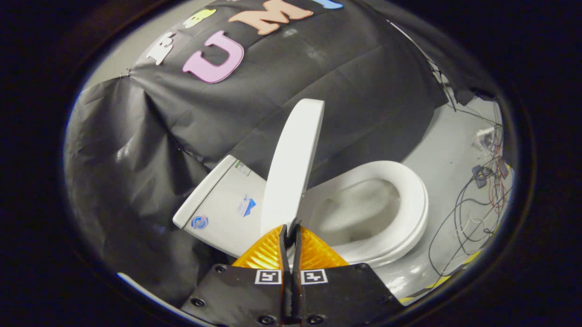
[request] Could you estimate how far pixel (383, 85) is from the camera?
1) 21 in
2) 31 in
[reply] 1)
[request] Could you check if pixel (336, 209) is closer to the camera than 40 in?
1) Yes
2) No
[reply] 1)
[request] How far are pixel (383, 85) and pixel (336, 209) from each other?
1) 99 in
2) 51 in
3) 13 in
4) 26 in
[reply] 4)
